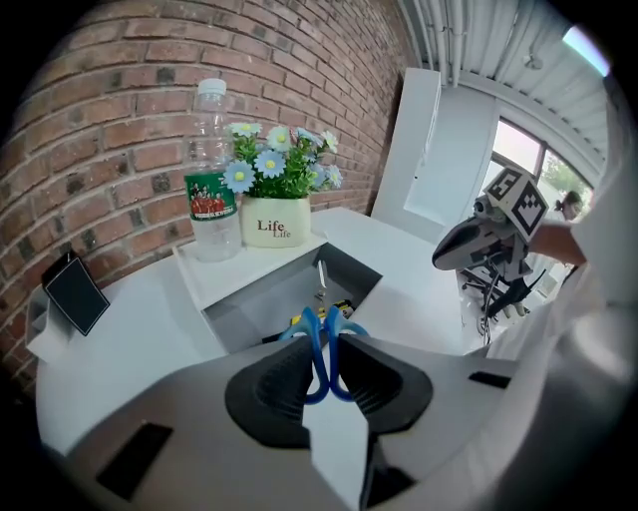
Q1. Camera distance of pixel (x=261, y=204)?
A1. Approximately 19.7 centimetres

Q2. Say the depth of the box at (x=248, y=312).
A2. Approximately 20.0 centimetres

Q3. Of pixel (x=383, y=248) and pixel (x=216, y=277), is the latter farther from the camera?
A3. No

Q4. I want to know how far pixel (x=368, y=179) is from the box at (x=248, y=312).
A4. Approximately 117.4 centimetres

Q5. Pixel (x=321, y=226) — depth?
A5. Approximately 52.9 centimetres

Q6. hey which is further back, pixel (x=223, y=233) or pixel (x=368, y=179)
A6. Pixel (x=368, y=179)

Q7. What's the depth of pixel (x=257, y=178) in this frame?
A7. Approximately 17.0 centimetres

